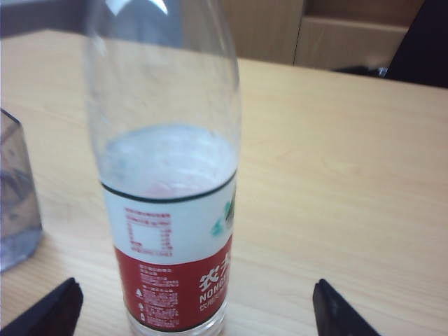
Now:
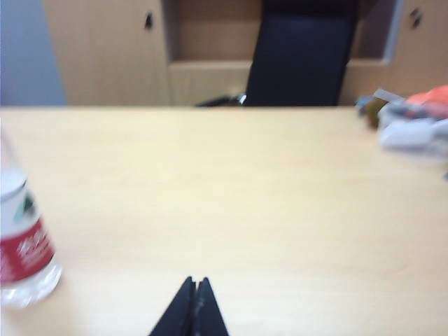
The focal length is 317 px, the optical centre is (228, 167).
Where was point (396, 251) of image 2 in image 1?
out of view
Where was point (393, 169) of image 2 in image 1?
out of view
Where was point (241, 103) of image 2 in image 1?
[383, 76]
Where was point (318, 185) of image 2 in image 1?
out of view
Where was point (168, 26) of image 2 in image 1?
out of view
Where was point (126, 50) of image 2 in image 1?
out of view
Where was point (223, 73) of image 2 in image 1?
[367, 36]
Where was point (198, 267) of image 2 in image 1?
out of view
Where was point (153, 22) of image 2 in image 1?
out of view
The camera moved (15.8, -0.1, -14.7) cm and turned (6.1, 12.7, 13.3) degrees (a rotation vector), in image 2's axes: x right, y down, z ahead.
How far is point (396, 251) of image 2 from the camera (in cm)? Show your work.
Match in image 1: out of view, so can't triangulate
Estimated depth ≈ 38.4 cm
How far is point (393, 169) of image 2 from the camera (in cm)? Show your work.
Match in image 1: out of view, so can't triangulate
Estimated depth ≈ 57.1 cm
